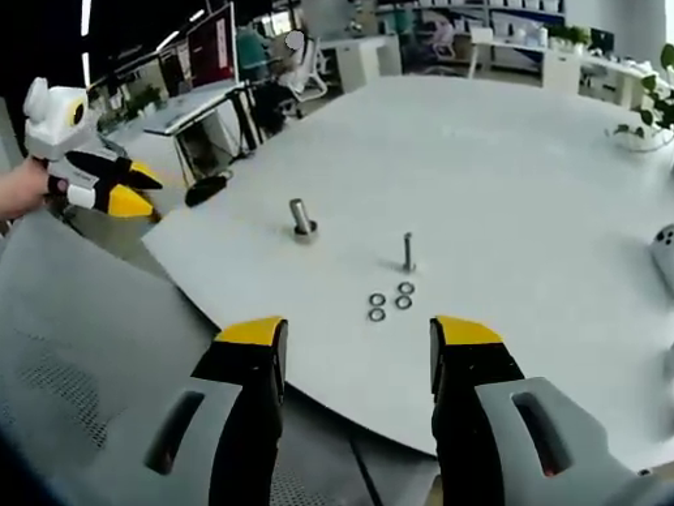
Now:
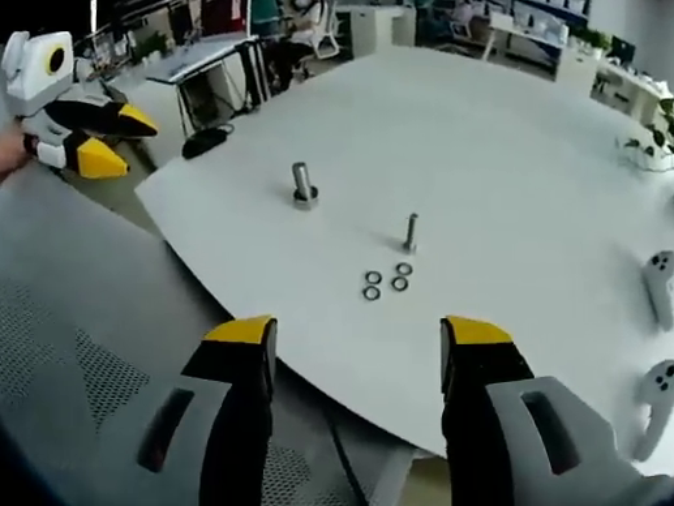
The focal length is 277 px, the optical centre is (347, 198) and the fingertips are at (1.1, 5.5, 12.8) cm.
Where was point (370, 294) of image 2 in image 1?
[375, 316]
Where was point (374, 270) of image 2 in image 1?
[377, 292]
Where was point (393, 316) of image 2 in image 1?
[398, 335]
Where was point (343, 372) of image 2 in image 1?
[358, 394]
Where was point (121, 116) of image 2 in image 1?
[131, 169]
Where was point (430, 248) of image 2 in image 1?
[430, 265]
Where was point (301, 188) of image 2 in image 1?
[300, 223]
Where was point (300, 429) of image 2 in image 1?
[324, 455]
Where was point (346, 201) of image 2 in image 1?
[344, 230]
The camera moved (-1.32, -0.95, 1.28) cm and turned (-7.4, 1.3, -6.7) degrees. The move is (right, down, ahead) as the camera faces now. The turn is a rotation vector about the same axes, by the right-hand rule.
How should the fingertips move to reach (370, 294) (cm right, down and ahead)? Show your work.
Match in image 1: (375, 316)
Lens distortion: too large to triangulate
Estimated depth ≈ 27.9 cm
Right of the camera ≈ 2.3 cm
Down from the camera ≈ 10.2 cm
Offset = (right, down, depth) − fingertips = (2.3, 10.2, 27.9) − (1.1, 5.5, 12.8) = (1.2, 4.7, 15.1) cm
If I closed now, would that point be between the fingertips? no
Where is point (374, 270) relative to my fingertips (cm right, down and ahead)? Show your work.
Match in image 1: (377, 292)
Lens distortion: too large to triangulate
Estimated depth ≈ 30.0 cm
Right of the camera ≈ 3.0 cm
Down from the camera ≈ 8.1 cm
Offset = (right, down, depth) − fingertips = (3.0, 8.1, 30.0) − (1.1, 5.5, 12.8) = (1.9, 2.6, 17.2) cm
If I closed now, would that point be between the fingertips? no
